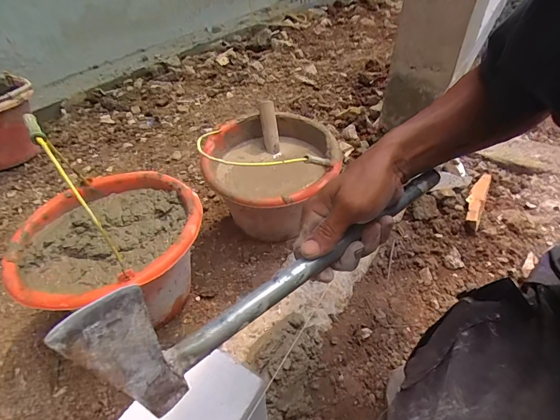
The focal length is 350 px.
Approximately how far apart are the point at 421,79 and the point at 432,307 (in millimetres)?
627

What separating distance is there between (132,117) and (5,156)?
0.365 m

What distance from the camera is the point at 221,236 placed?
773 mm

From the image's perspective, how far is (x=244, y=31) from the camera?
1.891 meters

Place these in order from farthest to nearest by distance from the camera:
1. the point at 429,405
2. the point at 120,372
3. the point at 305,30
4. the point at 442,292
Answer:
the point at 305,30
the point at 442,292
the point at 429,405
the point at 120,372

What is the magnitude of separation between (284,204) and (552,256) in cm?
38.0

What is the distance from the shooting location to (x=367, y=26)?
1.875 metres

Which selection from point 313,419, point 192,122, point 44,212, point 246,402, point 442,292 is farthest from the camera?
point 192,122

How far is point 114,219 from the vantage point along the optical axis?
1.909ft

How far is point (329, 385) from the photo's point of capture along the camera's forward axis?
0.547 m

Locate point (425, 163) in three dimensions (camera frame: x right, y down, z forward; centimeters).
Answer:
(13.8, -4.4, 32.8)

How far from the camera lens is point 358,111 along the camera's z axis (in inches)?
46.60

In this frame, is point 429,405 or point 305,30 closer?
point 429,405

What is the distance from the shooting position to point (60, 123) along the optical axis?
1.139 m

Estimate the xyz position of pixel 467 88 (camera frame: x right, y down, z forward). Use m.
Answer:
(0.183, -0.118, 0.340)

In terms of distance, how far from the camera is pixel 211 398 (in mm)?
339

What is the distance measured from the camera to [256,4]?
201.2 cm

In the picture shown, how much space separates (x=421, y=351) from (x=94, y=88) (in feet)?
4.445

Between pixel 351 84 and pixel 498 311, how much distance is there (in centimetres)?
120.6

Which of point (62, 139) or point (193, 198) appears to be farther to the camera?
point (62, 139)

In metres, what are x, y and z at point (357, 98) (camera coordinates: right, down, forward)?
(0.287, -0.415, 1.297)

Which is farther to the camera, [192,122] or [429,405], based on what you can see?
[192,122]

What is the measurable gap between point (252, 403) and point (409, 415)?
0.151 metres
